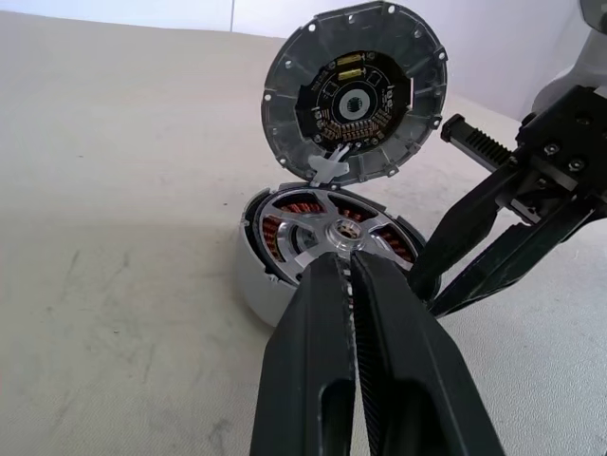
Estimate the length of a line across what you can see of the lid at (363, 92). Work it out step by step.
Real size ≈ 7.9 cm
Opposite edges: (262, 111), (445, 77)
Size in the image = √((445 - 262)² + (111 - 77)²) = 186 px
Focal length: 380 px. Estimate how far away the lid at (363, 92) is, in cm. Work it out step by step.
Distance = focal length · real size / size in the image = 380 · 7.9 / 186 = 16.1 cm
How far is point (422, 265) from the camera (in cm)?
15.1
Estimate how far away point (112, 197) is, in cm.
21.8
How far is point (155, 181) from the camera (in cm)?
23.9
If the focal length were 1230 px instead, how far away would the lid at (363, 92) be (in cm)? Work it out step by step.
Distance = focal length · real size / size in the image = 1230 · 7.9 / 186 = 52.2 cm
